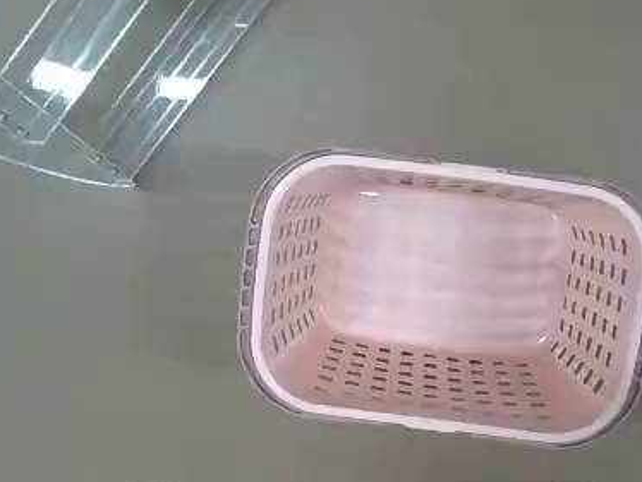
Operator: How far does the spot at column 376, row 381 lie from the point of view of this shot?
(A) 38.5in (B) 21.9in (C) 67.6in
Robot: B
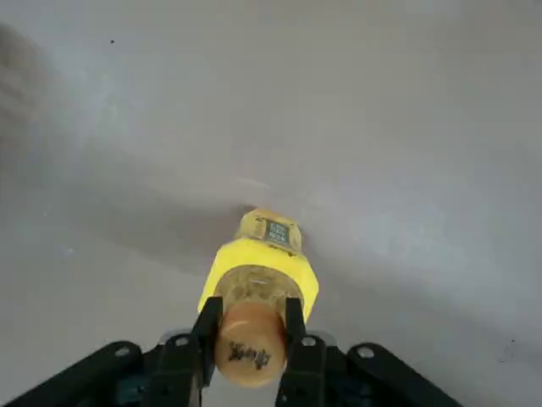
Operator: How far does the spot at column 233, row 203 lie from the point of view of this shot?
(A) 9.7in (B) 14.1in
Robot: B
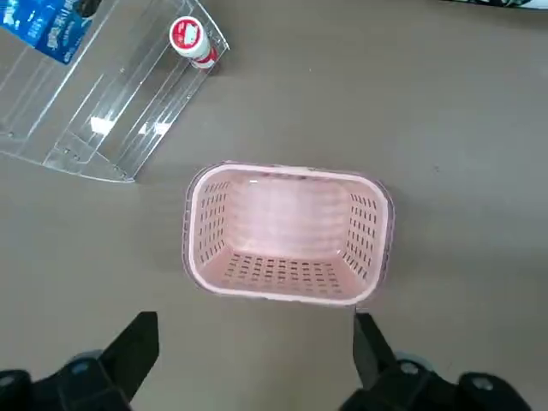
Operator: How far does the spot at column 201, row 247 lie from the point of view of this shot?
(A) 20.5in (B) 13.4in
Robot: A
